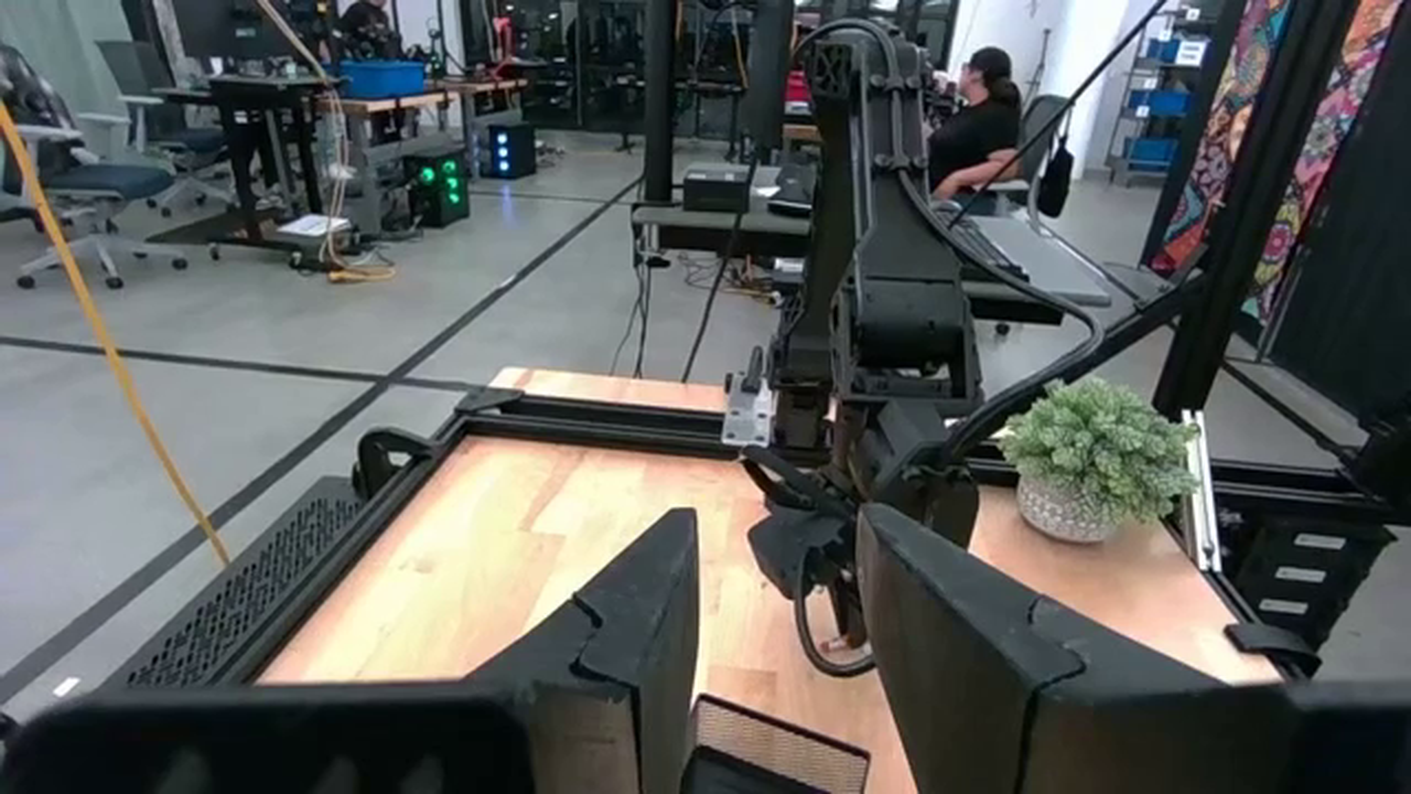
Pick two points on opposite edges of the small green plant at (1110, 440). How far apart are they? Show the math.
Actual size ≈ 10.5 cm
Opposite edges: (1076, 499), (1136, 396)
Size in pixels = √((1136 − 1076)² + (499 − 396)²) = 119 px
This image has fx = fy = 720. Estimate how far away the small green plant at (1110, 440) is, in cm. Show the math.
Depth = focal length × actual size ÷ size in pixels = 720 × 10.5 ÷ 119 = 63.5 cm
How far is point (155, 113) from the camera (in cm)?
384.1
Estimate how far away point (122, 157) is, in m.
3.730
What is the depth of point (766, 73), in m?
1.206
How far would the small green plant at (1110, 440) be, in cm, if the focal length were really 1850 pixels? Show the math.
Depth = focal length × actual size ÷ size in pixels = 1850 × 10.5 ÷ 119 = 163.2 cm
